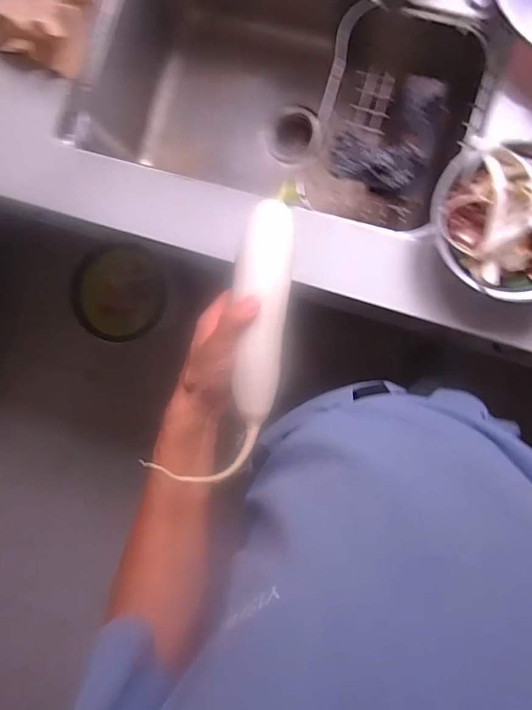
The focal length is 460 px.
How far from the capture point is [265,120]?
2.981ft

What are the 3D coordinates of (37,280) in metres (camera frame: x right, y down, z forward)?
(-0.749, -0.251, 1.538)

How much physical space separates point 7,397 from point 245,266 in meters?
1.522

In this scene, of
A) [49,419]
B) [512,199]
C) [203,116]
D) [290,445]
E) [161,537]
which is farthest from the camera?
[49,419]

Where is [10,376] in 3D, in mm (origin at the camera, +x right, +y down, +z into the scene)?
(-873, 67, 1627)

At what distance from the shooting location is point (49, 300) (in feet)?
5.135

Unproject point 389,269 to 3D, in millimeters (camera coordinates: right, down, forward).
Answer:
(176, -122, 641)

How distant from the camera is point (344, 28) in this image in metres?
0.677

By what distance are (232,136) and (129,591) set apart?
0.836 m

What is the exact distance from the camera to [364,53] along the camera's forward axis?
76.6 centimetres

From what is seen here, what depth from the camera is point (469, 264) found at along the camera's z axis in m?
0.573

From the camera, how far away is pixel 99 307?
1.276m

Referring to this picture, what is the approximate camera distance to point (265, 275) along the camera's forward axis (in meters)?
0.419

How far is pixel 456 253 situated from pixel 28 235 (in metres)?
1.382

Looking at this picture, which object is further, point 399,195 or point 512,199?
point 399,195

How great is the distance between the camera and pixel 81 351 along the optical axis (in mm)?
1649

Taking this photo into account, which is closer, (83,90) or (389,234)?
(389,234)

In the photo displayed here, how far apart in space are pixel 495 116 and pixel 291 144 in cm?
41.0

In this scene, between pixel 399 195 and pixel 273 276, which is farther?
pixel 399 195

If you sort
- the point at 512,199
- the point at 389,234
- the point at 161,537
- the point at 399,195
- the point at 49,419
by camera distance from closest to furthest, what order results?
the point at 161,537
the point at 512,199
the point at 389,234
the point at 399,195
the point at 49,419

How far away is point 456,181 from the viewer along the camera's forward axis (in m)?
0.574

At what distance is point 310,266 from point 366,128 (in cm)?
29.2

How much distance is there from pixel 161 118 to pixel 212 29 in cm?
19.5
